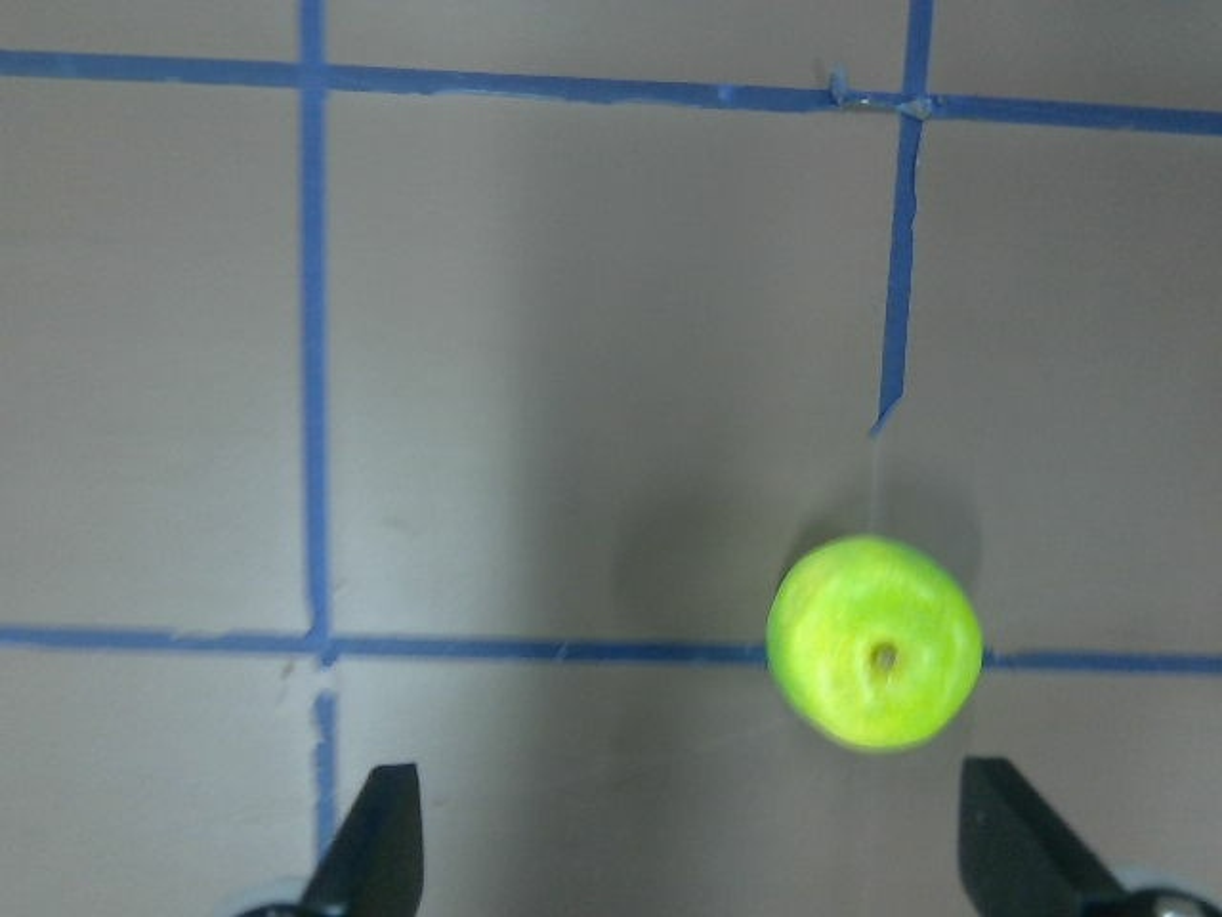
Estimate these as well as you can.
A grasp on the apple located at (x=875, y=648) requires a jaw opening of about 8 cm.
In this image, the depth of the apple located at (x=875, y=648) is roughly 32 cm.
